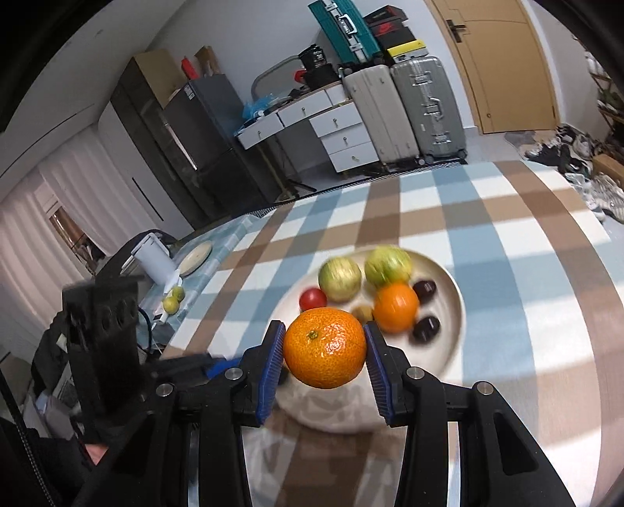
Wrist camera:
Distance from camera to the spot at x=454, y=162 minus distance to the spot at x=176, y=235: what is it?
-1.66 metres
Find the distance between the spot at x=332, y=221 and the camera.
0.43 metres
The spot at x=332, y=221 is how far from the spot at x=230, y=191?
2.04 metres
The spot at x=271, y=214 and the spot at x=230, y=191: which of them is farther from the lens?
the spot at x=230, y=191
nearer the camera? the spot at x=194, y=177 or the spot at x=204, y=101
the spot at x=204, y=101
